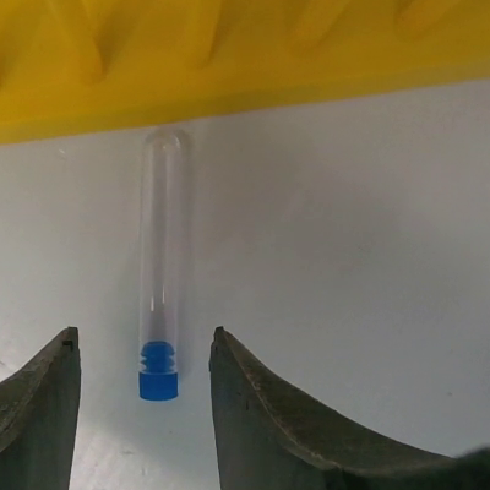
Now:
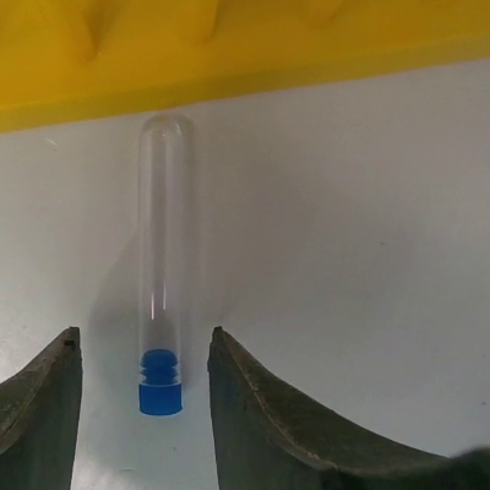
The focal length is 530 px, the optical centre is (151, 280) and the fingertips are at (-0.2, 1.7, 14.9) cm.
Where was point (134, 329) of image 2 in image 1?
[134, 321]
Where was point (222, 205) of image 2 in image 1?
[217, 210]
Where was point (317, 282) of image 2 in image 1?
[303, 279]
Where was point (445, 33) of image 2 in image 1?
[416, 61]
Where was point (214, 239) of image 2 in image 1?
[209, 241]
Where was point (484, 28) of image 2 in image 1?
[450, 58]
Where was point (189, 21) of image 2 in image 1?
[188, 48]
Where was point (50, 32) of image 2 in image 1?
[64, 54]
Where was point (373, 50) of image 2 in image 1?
[352, 76]
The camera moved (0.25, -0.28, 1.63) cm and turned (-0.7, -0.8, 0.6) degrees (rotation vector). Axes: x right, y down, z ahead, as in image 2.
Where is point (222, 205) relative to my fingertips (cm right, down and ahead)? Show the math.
Same point in image 1: (217, 210)
Lens distortion: small
With the camera's turn undone = (217, 210) rotated by (0.7, 0.8, -0.6) degrees = (224, 203)
Shift in x = 224 − 222 = 2 px, too small to triangulate
Depth by eye ≈ 15.5 cm
Right of the camera = (x − centre x) × depth / focal length = (222 − 151) × 15.5 / 530 = 2.1 cm
Down from the camera = (y − centre y) × depth / focal length = (205 − 280) × 15.5 / 530 = -2.2 cm
Offset = (right, down, depth) − fingertips = (2.1, -2.2, 15.5) − (-0.2, 1.7, 14.9) = (2.3, -3.9, 0.6) cm
Between the fingers? no
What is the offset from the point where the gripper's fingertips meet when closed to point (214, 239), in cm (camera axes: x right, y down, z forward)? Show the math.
Same point in image 1: (209, 241)
Lens distortion: small
With the camera's turn undone = (209, 241) rotated by (0.7, 0.8, -0.6) degrees = (216, 234)
Shift in y = 234 − 239 = -5 px, too small to triangulate
Depth by eye ≈ 15.6 cm
Right of the camera = (x − centre x) × depth / focal length = (214 − 151) × 15.6 / 530 = 1.9 cm
Down from the camera = (y − centre y) × depth / focal length = (239 − 280) × 15.6 / 530 = -1.2 cm
Offset = (right, down, depth) − fingertips = (1.9, -1.2, 15.6) − (-0.2, 1.7, 14.9) = (2.1, -2.9, 0.7) cm
Between the fingers? no
